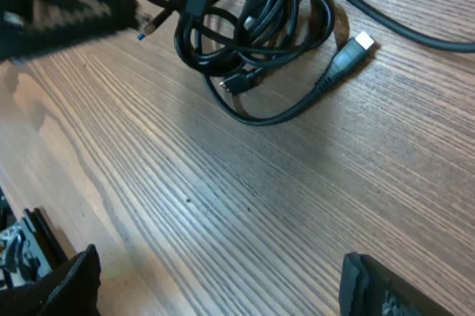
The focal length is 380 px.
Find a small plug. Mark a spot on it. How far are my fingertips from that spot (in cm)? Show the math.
Where the fingertips would meet: at (224, 271), depth ≈ 9.5 cm
Small plug: at (350, 55), depth ≈ 23.8 cm
Forward = object depth - fingertip depth = 23.8 - 9.5 = 14.3 cm
Right of the fingertips ≈ 7.9 cm
Down from the fingertips ≈ -8.3 cm
Total distance = √(forward² + right² + down²) = √(14.3² + 7.9² + (-8.3)²) = 18.3 cm
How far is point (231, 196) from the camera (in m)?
0.304
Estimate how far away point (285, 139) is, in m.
0.276
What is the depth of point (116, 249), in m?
0.401
